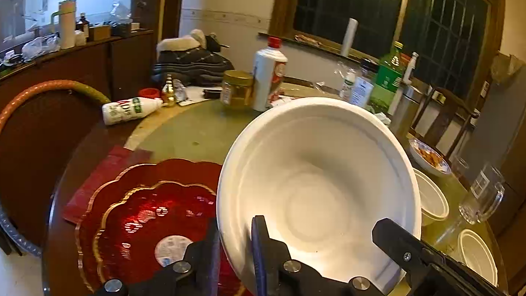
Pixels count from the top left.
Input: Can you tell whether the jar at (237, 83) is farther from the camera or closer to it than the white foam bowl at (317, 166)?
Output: farther
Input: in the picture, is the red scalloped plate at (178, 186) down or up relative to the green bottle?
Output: down
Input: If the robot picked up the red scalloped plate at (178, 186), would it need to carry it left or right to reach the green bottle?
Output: right
